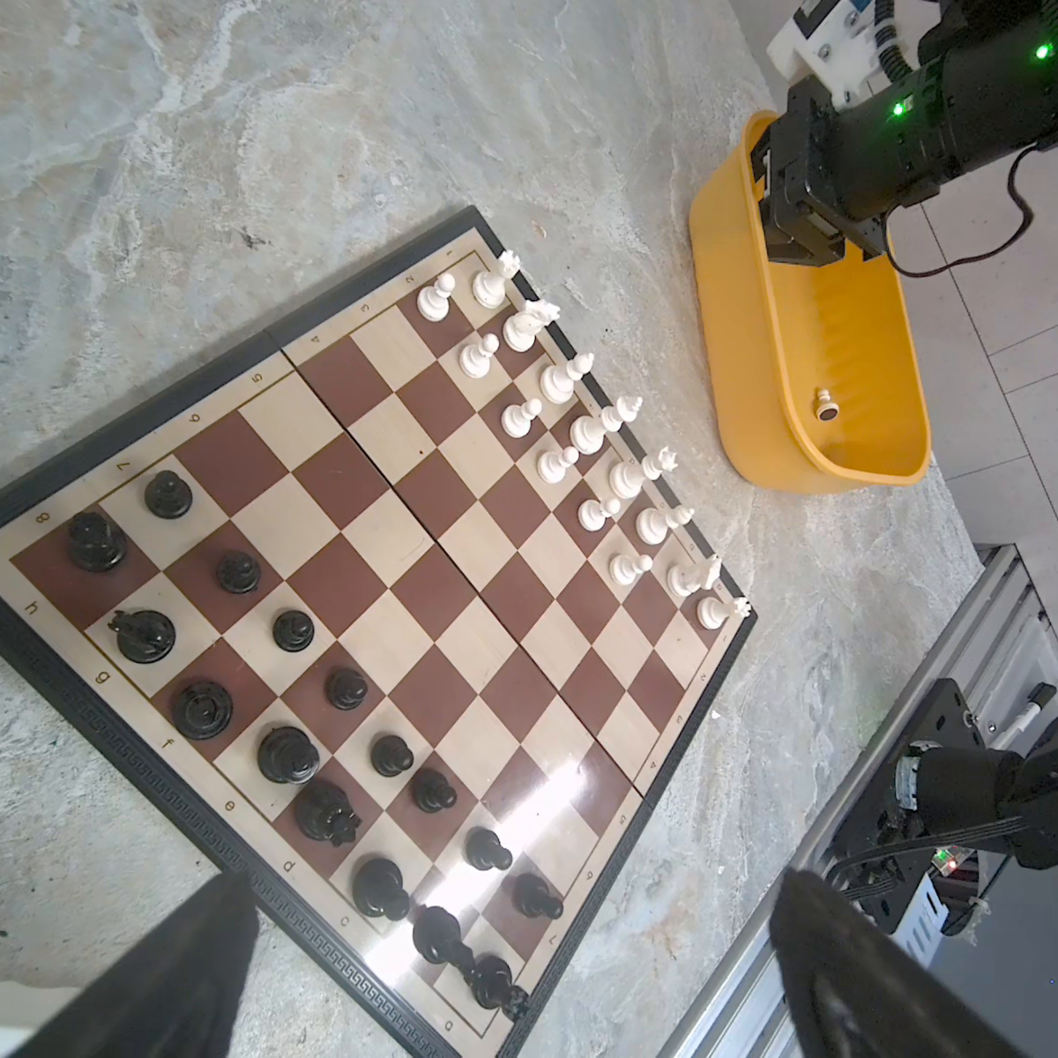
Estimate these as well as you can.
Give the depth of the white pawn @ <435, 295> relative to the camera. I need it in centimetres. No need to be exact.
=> 30 cm
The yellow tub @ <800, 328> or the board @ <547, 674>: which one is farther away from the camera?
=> the yellow tub
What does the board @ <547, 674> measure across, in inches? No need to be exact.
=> 12 in
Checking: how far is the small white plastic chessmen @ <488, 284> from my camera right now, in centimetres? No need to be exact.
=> 31 cm
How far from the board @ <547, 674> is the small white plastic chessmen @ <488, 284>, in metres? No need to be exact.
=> 0.19 m
